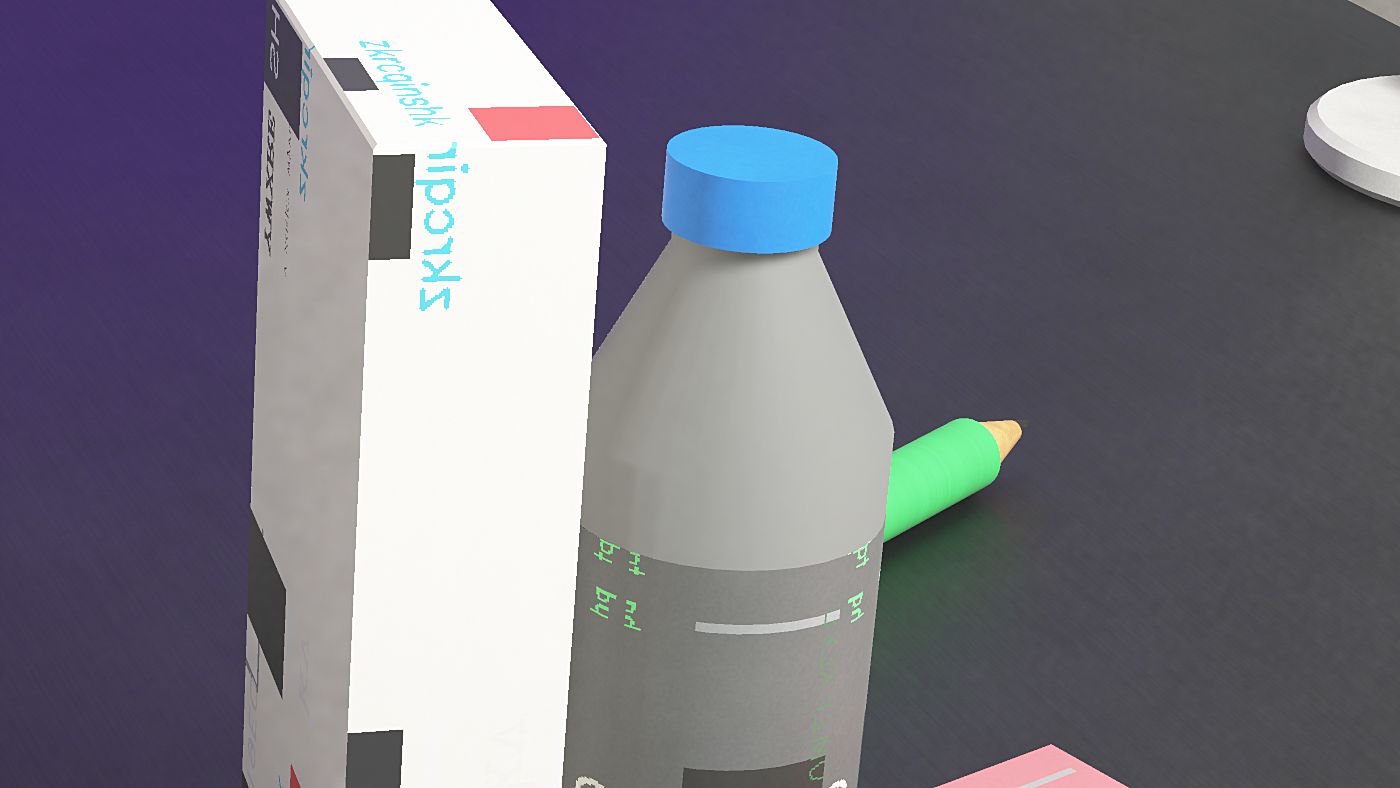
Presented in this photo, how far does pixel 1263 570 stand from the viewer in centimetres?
88.3

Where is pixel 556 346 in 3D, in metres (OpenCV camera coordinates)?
(-0.024, -0.008, 0.595)

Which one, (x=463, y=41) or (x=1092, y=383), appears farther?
(x=1092, y=383)

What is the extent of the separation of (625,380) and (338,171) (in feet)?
0.222

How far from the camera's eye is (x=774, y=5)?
51.20 inches

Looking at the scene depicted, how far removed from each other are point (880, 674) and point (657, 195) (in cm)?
31.7

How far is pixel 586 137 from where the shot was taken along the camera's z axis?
58.3cm

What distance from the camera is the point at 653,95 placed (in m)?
1.193

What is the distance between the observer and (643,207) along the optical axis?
1.091 m

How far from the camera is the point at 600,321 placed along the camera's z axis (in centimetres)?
100.2

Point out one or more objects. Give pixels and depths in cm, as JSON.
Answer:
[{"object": "bottle", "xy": [730, 493], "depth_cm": 62.5}]

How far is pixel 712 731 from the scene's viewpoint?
64.2 centimetres

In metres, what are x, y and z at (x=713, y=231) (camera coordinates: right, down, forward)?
(0.002, -0.028, 0.623)

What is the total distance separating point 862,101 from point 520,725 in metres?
0.609

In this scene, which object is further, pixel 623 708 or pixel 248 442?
pixel 248 442

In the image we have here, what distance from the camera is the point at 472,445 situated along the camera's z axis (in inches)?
23.53

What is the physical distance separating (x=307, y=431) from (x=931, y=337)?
40.0 cm

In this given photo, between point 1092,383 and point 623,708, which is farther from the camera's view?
point 1092,383
